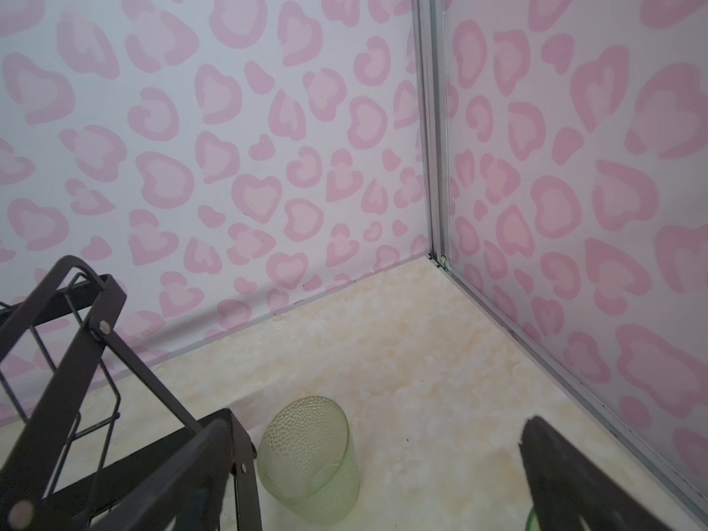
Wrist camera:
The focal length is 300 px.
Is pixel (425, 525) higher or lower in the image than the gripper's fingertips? lower
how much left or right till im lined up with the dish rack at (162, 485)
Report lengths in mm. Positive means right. -47
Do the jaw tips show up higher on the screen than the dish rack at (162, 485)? yes
